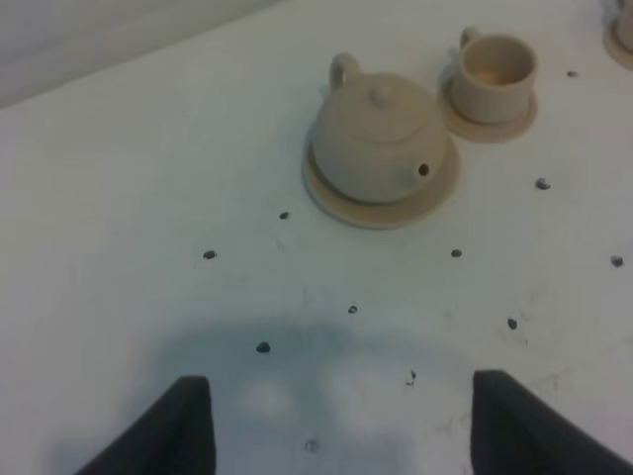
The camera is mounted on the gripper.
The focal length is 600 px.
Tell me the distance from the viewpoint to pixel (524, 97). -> Roughly 42.0 cm
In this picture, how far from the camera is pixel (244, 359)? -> Roughly 35.9 cm
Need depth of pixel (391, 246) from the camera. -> Roughly 39.7 cm
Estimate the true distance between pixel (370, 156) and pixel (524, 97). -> Roughly 13.6 cm
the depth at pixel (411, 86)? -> Roughly 37.6 cm
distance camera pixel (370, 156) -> Roughly 36.0 cm
